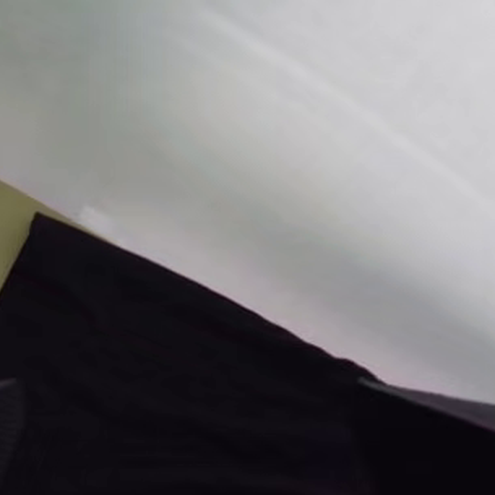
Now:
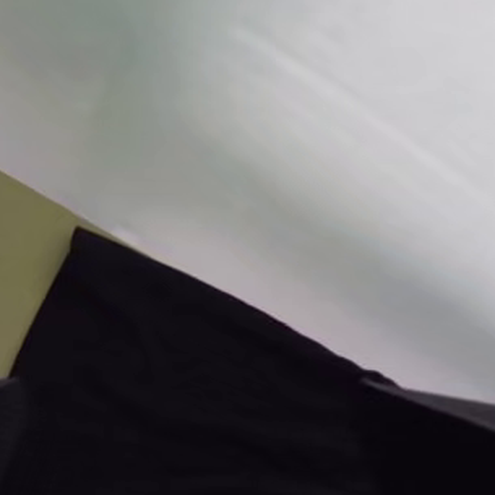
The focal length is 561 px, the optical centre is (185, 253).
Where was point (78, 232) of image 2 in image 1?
[38, 219]
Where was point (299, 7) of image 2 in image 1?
out of view
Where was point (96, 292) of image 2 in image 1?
[55, 280]
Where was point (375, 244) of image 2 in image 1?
[344, 232]
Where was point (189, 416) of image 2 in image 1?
[151, 409]
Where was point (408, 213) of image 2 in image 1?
[377, 201]
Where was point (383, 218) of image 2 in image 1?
[352, 206]
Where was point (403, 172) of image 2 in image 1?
[372, 160]
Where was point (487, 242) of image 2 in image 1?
[459, 232]
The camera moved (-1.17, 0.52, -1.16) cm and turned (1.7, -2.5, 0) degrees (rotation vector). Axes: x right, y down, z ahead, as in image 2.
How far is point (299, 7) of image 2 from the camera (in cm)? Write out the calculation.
In image 1: out of view, so can't triangulate
Estimated depth ≈ 38.6 cm
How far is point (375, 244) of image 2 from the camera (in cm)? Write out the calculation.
In image 1: (344, 232)
Lens distortion: too large to triangulate
Estimated depth ≈ 52.6 cm
